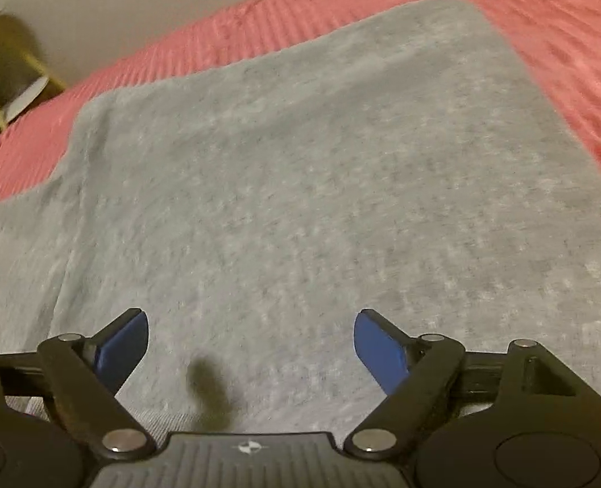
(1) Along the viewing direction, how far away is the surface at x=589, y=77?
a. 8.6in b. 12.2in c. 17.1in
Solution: a
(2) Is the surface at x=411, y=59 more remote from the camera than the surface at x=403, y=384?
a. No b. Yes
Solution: b
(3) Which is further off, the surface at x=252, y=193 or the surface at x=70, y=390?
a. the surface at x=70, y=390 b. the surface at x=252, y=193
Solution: b
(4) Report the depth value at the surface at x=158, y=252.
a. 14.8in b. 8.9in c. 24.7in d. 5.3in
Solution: b
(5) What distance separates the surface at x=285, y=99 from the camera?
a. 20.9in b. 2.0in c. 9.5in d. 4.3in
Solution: c
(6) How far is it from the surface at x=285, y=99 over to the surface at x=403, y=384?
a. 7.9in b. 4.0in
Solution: a
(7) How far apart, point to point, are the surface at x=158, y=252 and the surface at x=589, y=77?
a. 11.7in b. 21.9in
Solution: a
